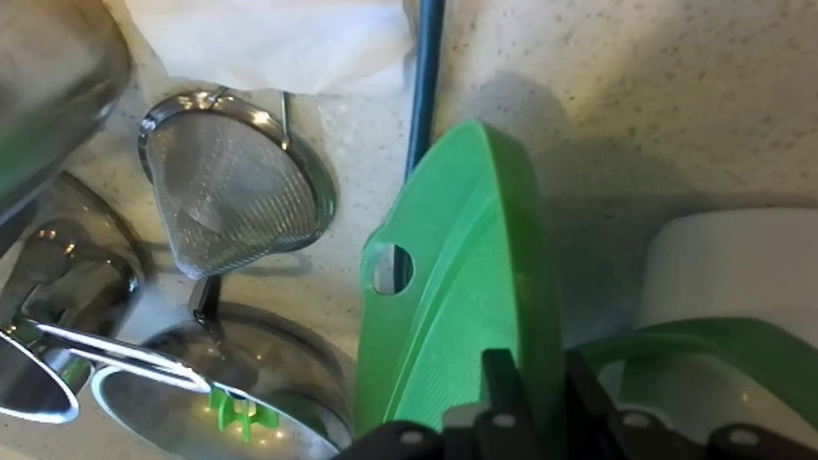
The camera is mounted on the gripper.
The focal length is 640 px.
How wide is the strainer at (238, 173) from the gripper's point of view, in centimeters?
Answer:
Approximately 7.4 cm.
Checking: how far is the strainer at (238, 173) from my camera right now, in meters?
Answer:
About 0.286 m.
